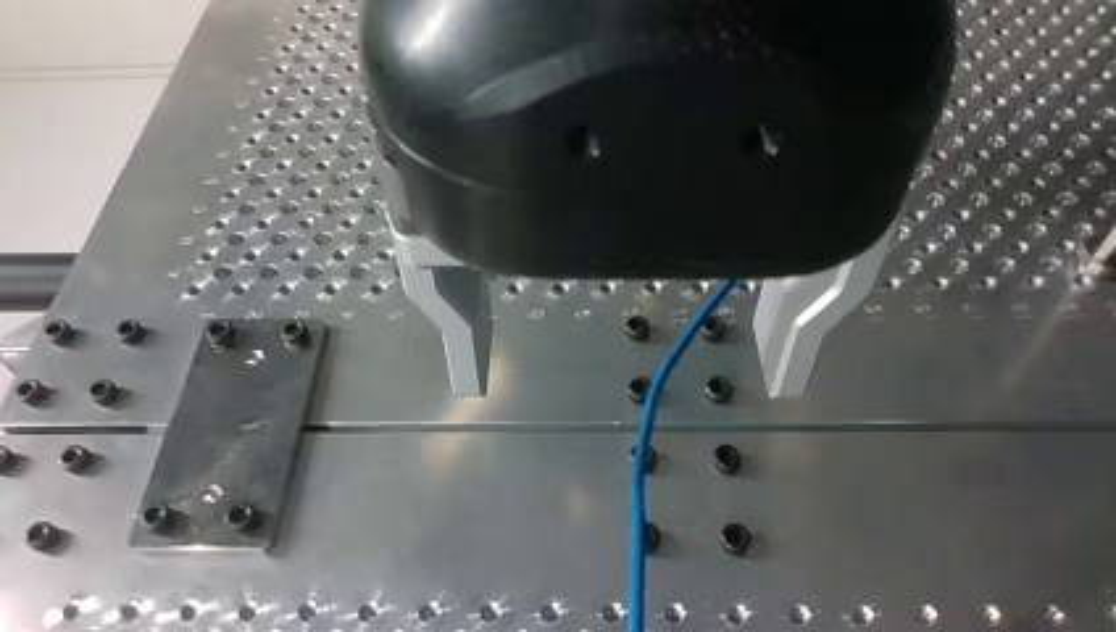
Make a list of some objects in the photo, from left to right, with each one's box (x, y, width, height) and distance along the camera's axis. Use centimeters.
1. gray metal plate: [0, 0, 1116, 427]; 38.9 cm
2. black bolt: [16, 379, 34, 27]; 31.9 cm
3. black bolt: [24, 521, 39, 32]; 27.9 cm
4. black bolt: [45, 319, 31, 29]; 33.3 cm
5. black bolt: [58, 445, 39, 29]; 29.8 cm
6. black bolt: [89, 379, 32, 29]; 31.5 cm
7. black bolt: [116, 319, 31, 26]; 33.8 cm
8. black bolt: [140, 503, 36, 32]; 27.9 cm
9. black bolt: [205, 319, 32, 29]; 32.8 cm
10. black bolt: [226, 503, 37, 32]; 27.8 cm
11. black bolt: [282, 321, 29, 27]; 32.3 cm
12. black bolt: [624, 316, 26, 26]; 33.0 cm
13. black bolt: [626, 377, 24, 26]; 31.1 cm
14. blue cable: [629, 279, 105, 353]; 30.0 cm
15. black bolt: [700, 316, 26, 26]; 32.7 cm
16. black bolt: [705, 377, 27, 26]; 31.0 cm
17. black bolt: [713, 445, 29, 32]; 29.2 cm
18. black bolt: [721, 524, 32, 32]; 27.4 cm

